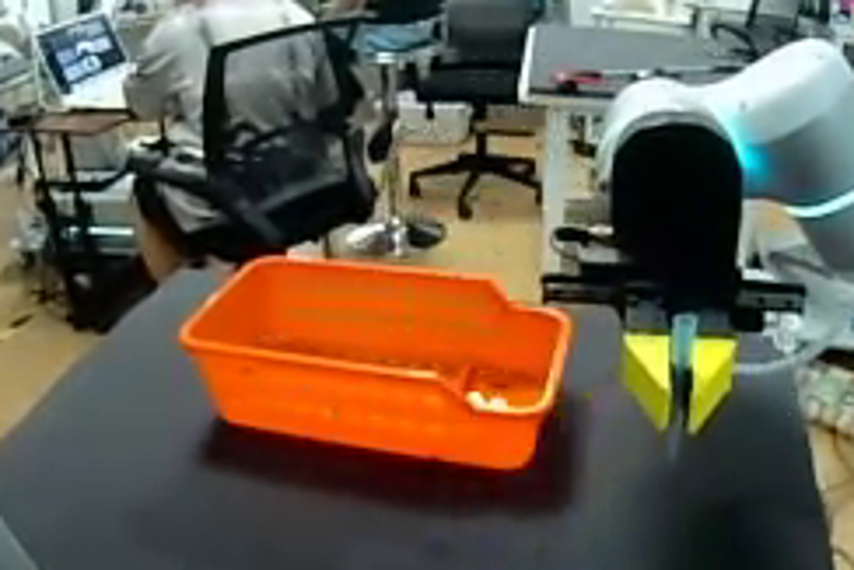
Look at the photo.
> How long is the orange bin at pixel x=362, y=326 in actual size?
12.5 inches
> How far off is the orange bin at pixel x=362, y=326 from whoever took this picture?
26.1 inches
